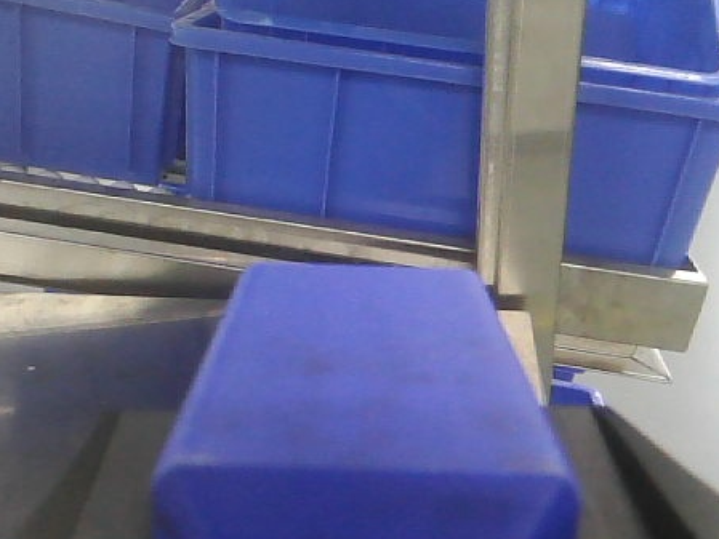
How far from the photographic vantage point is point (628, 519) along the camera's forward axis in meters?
0.091

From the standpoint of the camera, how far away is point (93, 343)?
574 millimetres

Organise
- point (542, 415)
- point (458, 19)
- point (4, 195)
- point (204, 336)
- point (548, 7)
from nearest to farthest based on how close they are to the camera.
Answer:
point (542, 415), point (548, 7), point (204, 336), point (4, 195), point (458, 19)

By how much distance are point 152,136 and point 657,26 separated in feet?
1.685

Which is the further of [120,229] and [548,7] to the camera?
[120,229]

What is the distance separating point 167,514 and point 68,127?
2.332ft

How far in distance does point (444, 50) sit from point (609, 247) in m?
0.218

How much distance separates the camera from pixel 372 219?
2.251 ft

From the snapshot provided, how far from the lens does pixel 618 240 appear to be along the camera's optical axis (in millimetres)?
672

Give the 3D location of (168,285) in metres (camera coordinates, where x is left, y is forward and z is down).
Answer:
(0.158, 0.657, 0.013)

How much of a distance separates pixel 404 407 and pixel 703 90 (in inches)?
23.76

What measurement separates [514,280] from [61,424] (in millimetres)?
340

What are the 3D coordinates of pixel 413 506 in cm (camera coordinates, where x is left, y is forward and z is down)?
(-0.5, 7.6, 2.2)

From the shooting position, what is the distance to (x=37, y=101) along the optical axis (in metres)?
0.712

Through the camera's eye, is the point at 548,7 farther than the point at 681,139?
No

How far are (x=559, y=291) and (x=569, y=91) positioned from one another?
0.181 m

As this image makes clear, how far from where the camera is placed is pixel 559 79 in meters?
0.551

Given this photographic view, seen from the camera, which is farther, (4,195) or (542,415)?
(4,195)

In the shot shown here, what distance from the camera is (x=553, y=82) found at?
21.75 inches

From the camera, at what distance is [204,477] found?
0.249 feet

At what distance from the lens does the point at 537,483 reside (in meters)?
0.075

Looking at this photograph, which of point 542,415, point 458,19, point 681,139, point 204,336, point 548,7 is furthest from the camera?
point 458,19

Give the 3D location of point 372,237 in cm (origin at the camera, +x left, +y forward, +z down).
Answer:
(-1.1, 66.0, -2.7)
